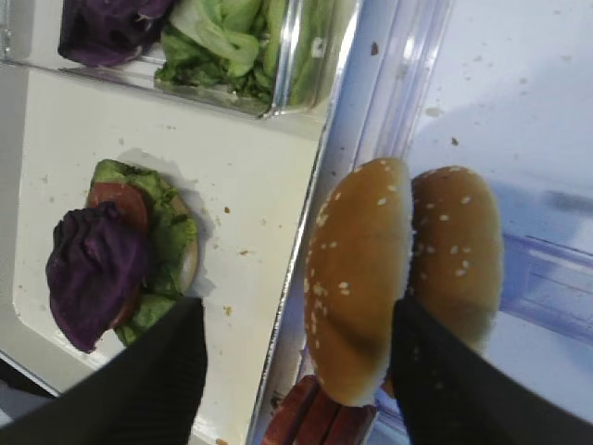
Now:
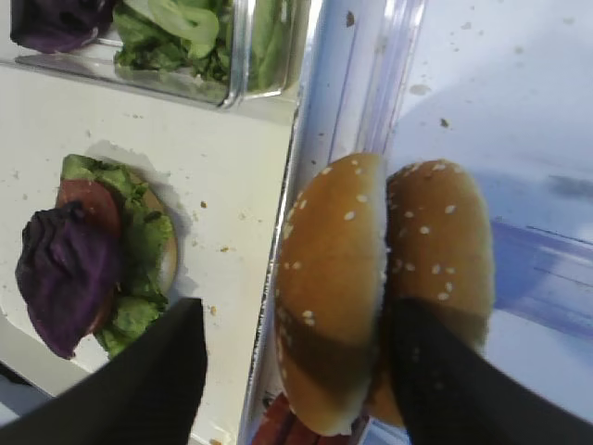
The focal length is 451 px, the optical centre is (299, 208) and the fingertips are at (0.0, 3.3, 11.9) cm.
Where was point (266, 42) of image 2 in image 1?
[301, 65]
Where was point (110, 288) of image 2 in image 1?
[137, 284]
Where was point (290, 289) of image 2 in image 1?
[327, 265]
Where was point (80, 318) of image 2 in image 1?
[105, 311]
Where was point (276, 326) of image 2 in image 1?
[310, 303]
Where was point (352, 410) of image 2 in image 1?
[378, 377]
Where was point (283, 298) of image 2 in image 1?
[319, 275]
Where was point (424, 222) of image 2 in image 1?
[443, 211]
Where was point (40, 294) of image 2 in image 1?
[69, 287]
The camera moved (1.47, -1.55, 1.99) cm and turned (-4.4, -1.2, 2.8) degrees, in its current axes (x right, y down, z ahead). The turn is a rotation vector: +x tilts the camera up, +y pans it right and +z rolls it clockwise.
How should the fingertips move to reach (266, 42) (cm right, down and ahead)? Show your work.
Match in image 1: (301, 65)
Lens distortion: small
Corrected for the turn = (301, 65) rotated by (4.4, 1.2, -2.8) degrees = (303, 26)
Parallax in x = 303 − 266 = 37 px
Pixels from centre = 303 − 299 = 4 px
Depth = (focal length × move right − pixels from centre × move ahead) ÷ parallax = (451 × 1.47 − 4 × 1.99) ÷ 37 = (662.97 − 7.96) ÷ 37 = 655.01 ÷ 37 = 17.7 cm
Right of the camera = (x − centre x) × depth ÷ focal length = (266 − 299) × 17.7 ÷ 451 = -1.3 cm
Down from the camera = (y − centre y) × depth ÷ focal length = (42 − 208) × 17.7 ÷ 451 = -6.5 cm
From the fingertips = (right, down, depth) − fingertips = (-1.3, -6.5, 17.7) − (0.0, 3.3, 11.9) = (-1.3, -9.8, 5.8) cm
If I closed now, would that point be between the fingertips? no
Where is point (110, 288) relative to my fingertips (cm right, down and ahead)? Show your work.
Match in image 1: (137, 284)
Lens distortion: small
Corrected for the turn = (137, 284) rotated by (4.4, 1.2, -2.8) degrees = (152, 256)
Parallax in x = 152 − 110 = 42 px
Pixels from centre = 152 − 299 = -147 px
Depth = (focal length × move right − pixels from centre × move ahead) ÷ parallax = (451 × 1.47 − (-147) × 1.99) ÷ 42 = (662.97 − (-292.53)) ÷ 42 = 955.5 ÷ 42 = 22.8 cm
Right of the camera ≈ -9.4 cm
Down from the camera ≈ 4.0 cm
From the fingertips = (right, down, depth) − fingertips = (-9.4, 4.0, 22.8) − (0.0, 3.3, 11.9) = (-9.4, 0.7, 10.9) cm
If I closed now, would that point be between the fingertips? no
